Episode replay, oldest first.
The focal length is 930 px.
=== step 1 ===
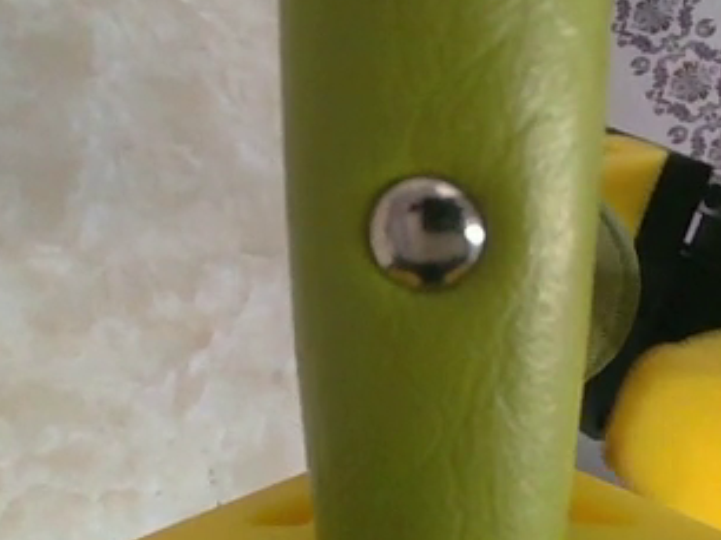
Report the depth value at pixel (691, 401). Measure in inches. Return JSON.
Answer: {"value_in": 4.1}
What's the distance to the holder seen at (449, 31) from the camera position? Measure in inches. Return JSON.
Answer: {"value_in": 1.7}
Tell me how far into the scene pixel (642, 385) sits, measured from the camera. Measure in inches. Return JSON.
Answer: {"value_in": 4.2}
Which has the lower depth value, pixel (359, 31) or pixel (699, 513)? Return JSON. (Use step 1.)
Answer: {"value": "pixel (359, 31)"}
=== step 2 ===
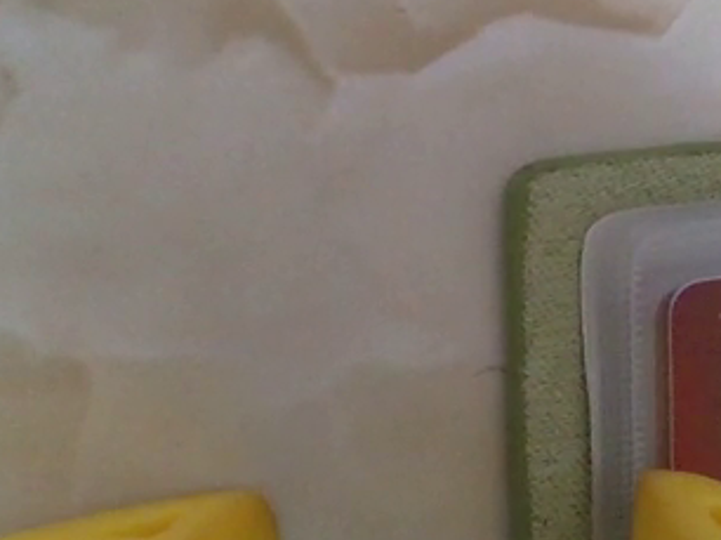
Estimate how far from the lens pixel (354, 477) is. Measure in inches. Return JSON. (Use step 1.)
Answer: {"value_in": 2.1}
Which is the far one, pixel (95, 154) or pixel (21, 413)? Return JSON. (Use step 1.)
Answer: {"value": "pixel (95, 154)"}
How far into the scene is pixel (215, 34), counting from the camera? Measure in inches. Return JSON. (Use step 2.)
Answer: {"value_in": 3.2}
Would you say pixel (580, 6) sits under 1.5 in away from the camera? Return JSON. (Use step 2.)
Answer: {"value": false}
